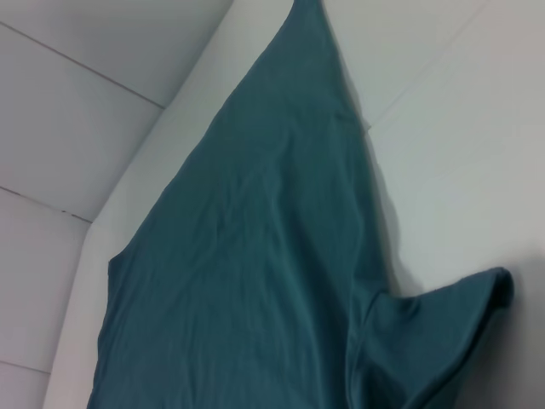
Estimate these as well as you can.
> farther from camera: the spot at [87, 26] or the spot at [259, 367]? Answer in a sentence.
The spot at [87, 26] is the farther one.
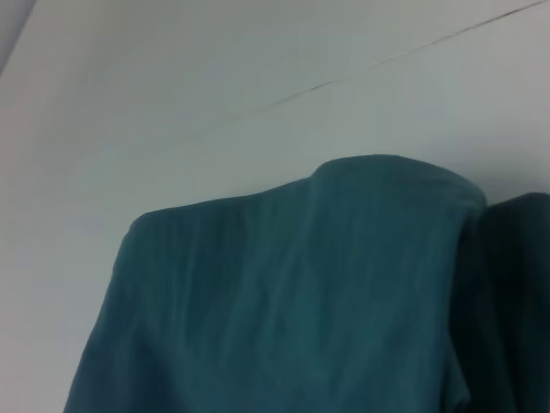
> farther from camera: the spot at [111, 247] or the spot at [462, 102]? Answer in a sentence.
The spot at [111, 247] is the farther one.
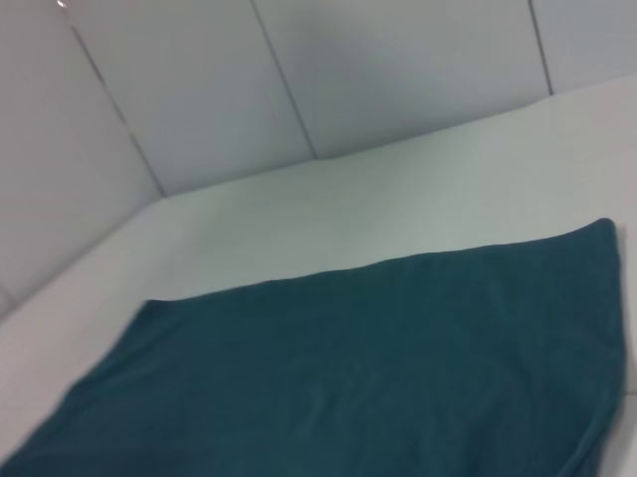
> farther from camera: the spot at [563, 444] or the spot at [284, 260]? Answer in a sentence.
The spot at [284, 260] is the farther one.
